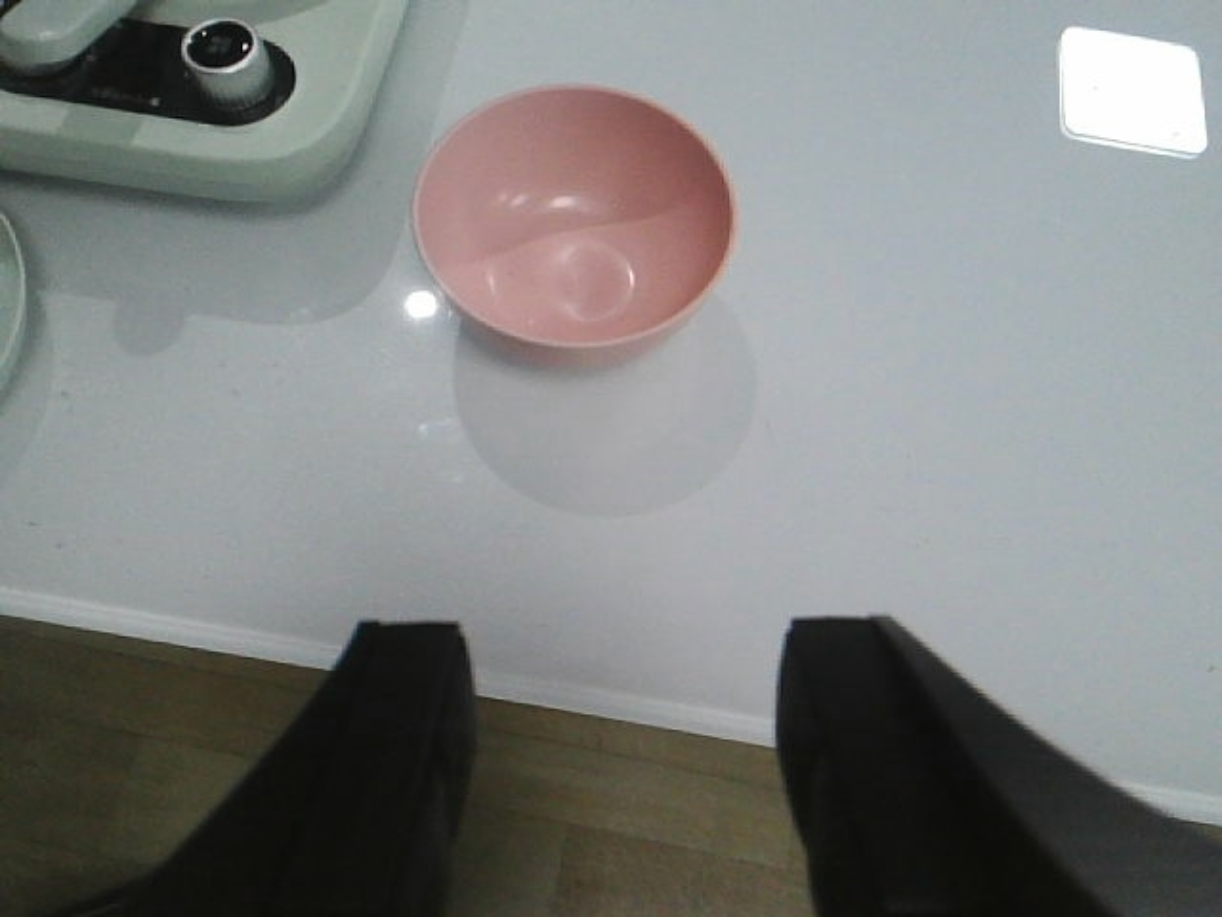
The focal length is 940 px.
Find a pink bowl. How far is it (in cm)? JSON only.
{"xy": [575, 209], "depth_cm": 44.5}
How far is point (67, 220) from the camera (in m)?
0.444
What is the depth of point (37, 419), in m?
0.404
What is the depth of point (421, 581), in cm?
38.3
